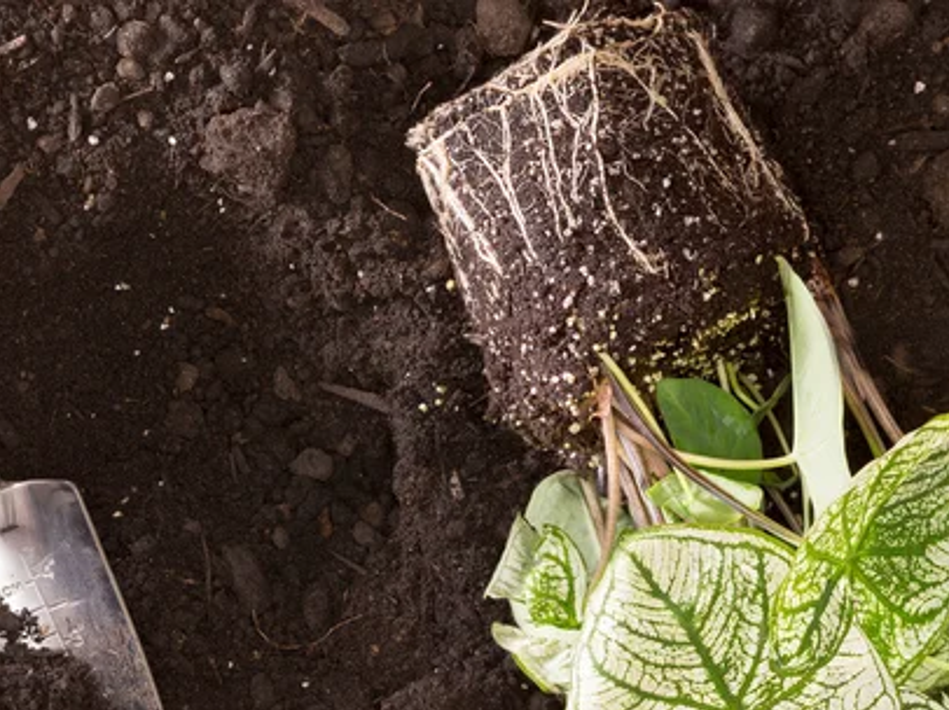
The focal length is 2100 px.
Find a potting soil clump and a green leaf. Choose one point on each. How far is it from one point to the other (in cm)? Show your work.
Potting soil clump: at (606, 220), depth ≈ 89.1 cm
Green leaf: at (718, 699), depth ≈ 77.1 cm
Difference across the image ≈ 19.1 cm
Depth difference = 89.1 − 77.1 = 12.0 cm
Straight-line distance = √(difference across the image² + depth difference²) = √(19.1² + 12.0²) = 22.6 cm
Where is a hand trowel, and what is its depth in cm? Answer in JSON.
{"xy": [15, 547], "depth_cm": 100.6}
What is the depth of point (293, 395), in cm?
103.1
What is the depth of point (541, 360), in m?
0.915
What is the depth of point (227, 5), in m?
1.012
